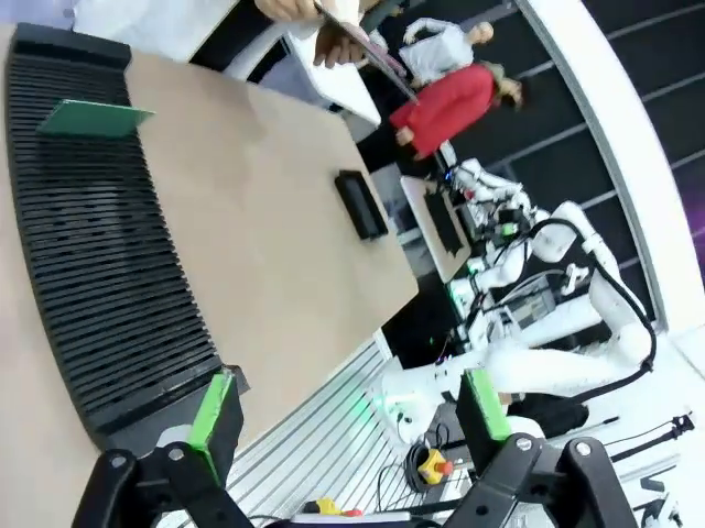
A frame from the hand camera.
* **depth at the point at <185, 175>:** 0.51 m.
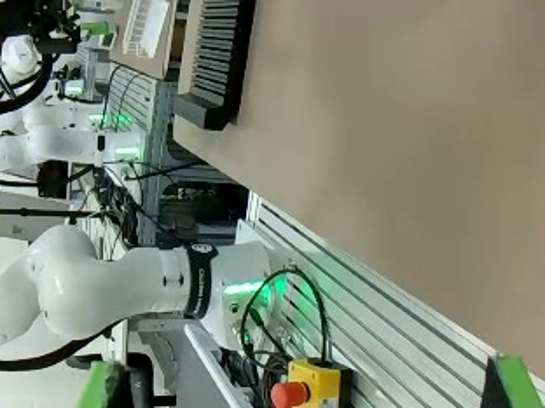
* **depth at the point at <254, 377>:** 1.07 m.
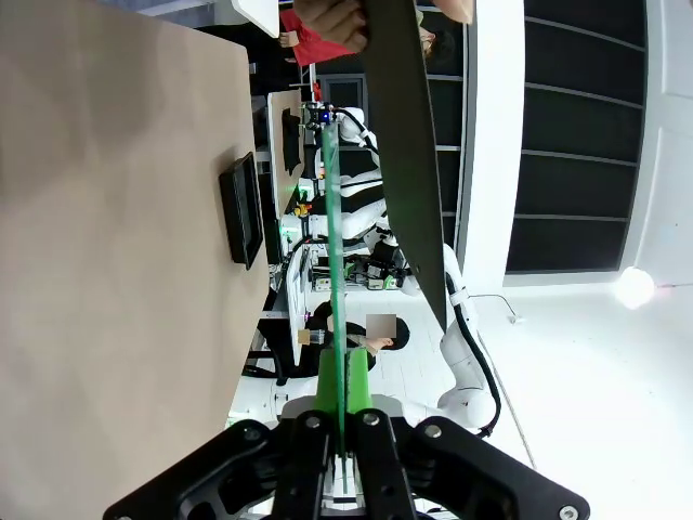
* **depth at the point at <592, 436>:** 2.84 m.
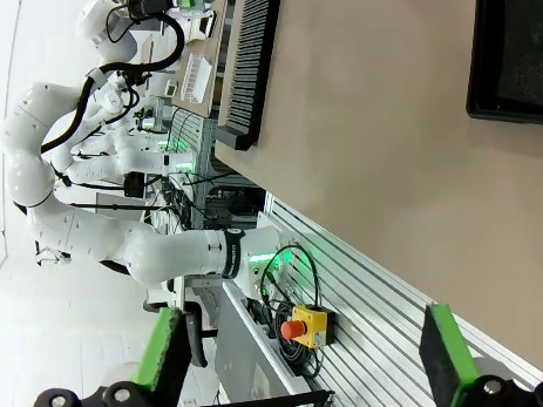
* **depth at the point at <411, 183>:** 0.45 m.
